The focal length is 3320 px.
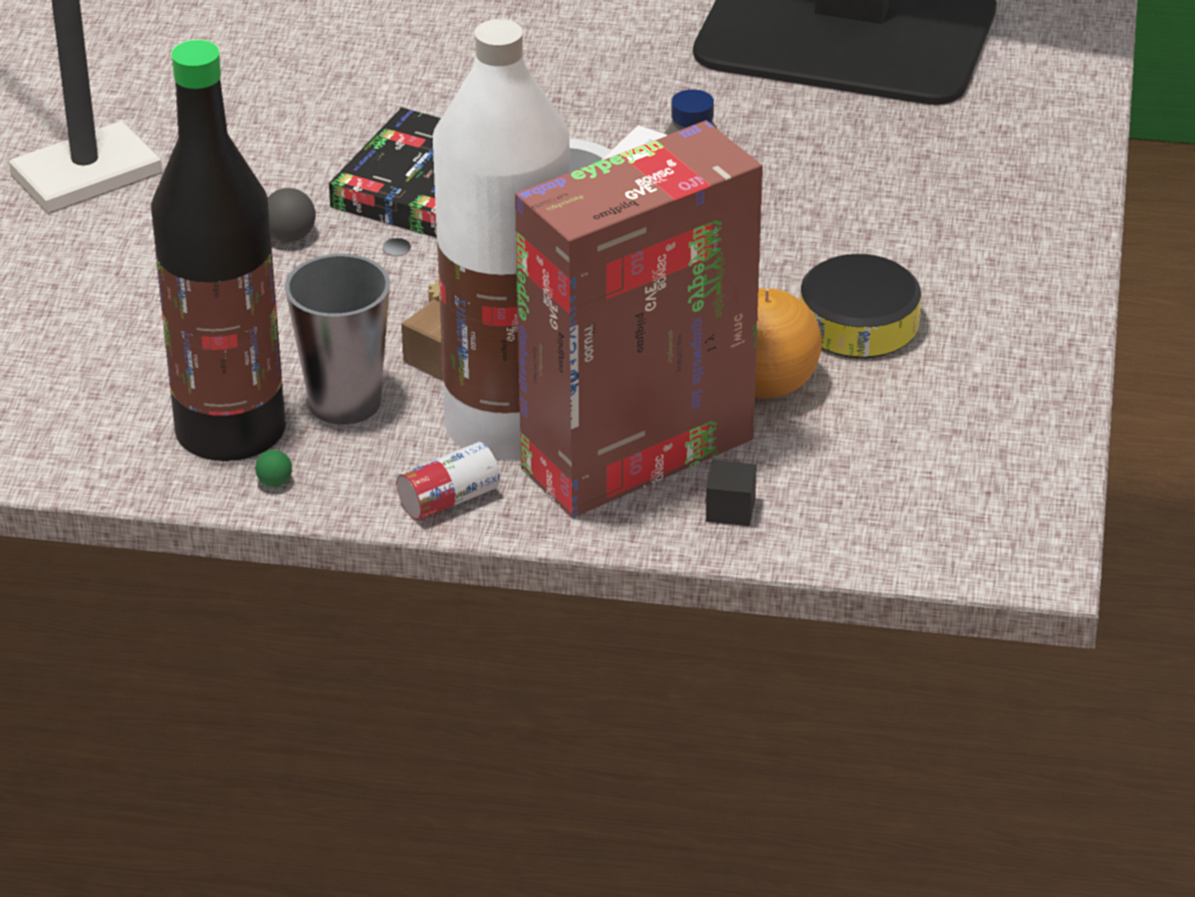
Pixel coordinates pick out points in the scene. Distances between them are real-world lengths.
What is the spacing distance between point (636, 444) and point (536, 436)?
0.067 meters

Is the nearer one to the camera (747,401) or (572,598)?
(747,401)

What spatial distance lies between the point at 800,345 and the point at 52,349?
530 millimetres

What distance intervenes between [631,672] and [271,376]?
102.4 cm

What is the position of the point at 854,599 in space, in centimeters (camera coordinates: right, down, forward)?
(16.6, 9.8, 214.8)

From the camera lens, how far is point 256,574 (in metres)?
3.296

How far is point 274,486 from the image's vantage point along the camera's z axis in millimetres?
2221

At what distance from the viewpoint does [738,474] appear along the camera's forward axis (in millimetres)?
2189

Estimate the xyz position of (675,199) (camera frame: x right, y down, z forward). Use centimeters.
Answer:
(4.9, -15.6, 209.2)

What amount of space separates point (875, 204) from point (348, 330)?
0.468m

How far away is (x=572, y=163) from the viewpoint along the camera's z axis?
246.2 cm

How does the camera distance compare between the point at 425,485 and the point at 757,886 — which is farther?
the point at 757,886

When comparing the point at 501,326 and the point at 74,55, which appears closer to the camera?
the point at 501,326

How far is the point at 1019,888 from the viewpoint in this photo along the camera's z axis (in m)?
2.965

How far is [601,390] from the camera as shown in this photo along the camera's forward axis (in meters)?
2.148

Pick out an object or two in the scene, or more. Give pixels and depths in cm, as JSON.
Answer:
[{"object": "ball", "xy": [290, 214], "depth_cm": 241.7}]

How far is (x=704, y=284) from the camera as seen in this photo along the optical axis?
2.150m

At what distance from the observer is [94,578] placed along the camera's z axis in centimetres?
329.2
